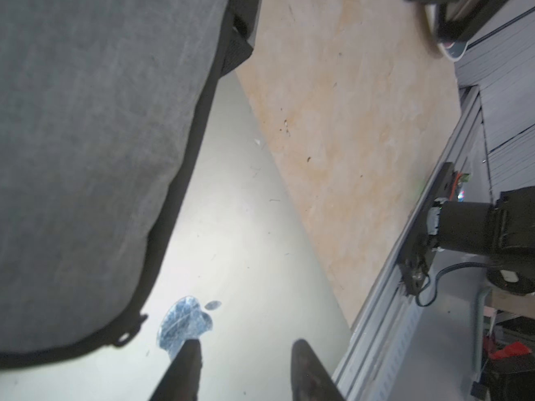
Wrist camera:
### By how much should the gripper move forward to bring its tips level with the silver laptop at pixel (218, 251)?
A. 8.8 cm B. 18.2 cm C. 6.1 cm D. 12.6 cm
C.

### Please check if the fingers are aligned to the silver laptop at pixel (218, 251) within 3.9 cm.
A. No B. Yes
B.

